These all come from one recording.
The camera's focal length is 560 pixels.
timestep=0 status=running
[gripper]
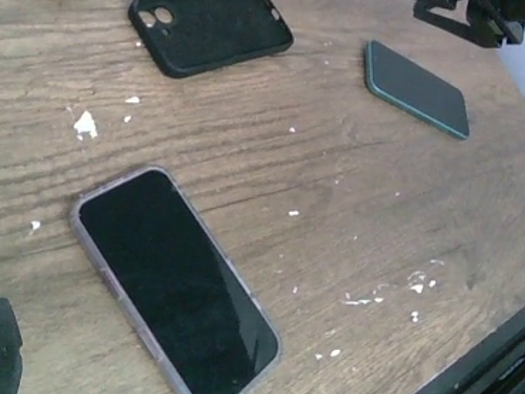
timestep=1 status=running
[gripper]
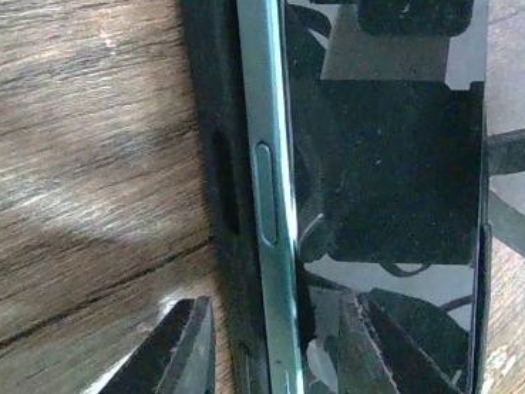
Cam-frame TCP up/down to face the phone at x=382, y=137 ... Up
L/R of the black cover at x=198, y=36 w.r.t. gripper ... Left
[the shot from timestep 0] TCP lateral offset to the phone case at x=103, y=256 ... Left: 10 centimetres
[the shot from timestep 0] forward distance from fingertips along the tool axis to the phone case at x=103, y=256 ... 19 centimetres
